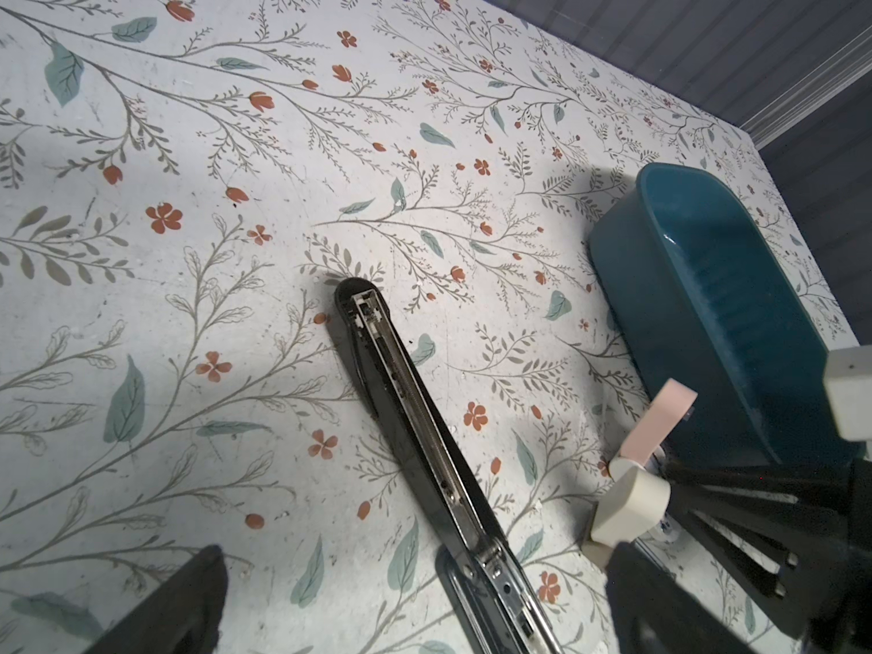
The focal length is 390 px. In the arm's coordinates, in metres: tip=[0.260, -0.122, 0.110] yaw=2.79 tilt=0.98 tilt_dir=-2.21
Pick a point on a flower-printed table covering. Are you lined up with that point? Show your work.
Flower-printed table covering: pixel (138, 170)
Going straight down, the gripper lands at: (326, 558)
Offset right in the picture ≈ -0.116 m
Offset up in the picture ≈ 0.169 m
Picture right, in the arm's axes = (cos(yaw), sin(yaw)) = (cos(2.79), sin(2.79)) = (-0.939, 0.344)
Picture up, in the arm's axes = (-sin(yaw), cos(yaw)) = (-0.344, -0.939)
Move = offset right × picture right + offset up × picture up = -0.116 × (-0.939, 0.344) + 0.169 × (-0.344, -0.939) = (0.051, -0.199) m
Target = tip + move = (0.260, -0.122) + (0.051, -0.199) = (0.311, -0.321) m
Length of the move = √(0.051² + (-0.199)²) = 0.205 m
Lined up (within 0.02 m)? 0.205 ≥ 0.02, so no
